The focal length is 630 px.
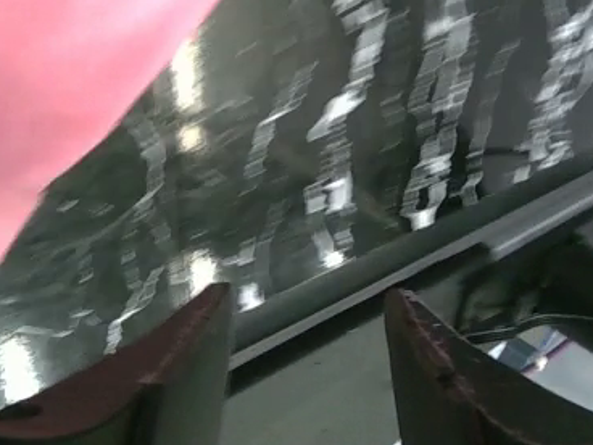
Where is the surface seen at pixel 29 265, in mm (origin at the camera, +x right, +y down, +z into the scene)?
(-81, 13, 192)

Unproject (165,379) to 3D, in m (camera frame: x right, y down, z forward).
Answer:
(-0.018, 0.022, 0.089)

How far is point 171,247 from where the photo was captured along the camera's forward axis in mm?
224

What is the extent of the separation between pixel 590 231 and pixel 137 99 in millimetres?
367

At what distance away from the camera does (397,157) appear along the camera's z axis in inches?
11.15

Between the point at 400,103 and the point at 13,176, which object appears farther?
the point at 400,103

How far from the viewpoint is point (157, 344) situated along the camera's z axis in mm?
103

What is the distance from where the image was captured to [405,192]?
11.80 inches

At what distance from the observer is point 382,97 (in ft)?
0.85

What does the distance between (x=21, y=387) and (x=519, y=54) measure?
0.870 feet

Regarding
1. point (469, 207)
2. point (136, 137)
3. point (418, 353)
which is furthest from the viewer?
point (469, 207)

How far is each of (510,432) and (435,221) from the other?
0.882 feet

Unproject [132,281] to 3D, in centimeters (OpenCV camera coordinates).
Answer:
(-5.6, 2.0, 22.0)

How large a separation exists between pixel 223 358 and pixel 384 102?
0.16m

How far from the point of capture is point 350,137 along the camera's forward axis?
0.26 meters

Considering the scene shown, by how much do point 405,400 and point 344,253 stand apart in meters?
0.16

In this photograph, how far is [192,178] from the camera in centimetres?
21.6

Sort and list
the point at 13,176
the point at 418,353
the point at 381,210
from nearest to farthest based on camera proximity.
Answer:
1. the point at 418,353
2. the point at 13,176
3. the point at 381,210

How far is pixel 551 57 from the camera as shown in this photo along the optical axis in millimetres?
331

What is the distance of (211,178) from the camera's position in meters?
0.22

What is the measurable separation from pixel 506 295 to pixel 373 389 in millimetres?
110

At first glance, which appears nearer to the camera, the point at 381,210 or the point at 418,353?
the point at 418,353

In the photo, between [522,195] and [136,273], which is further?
[522,195]
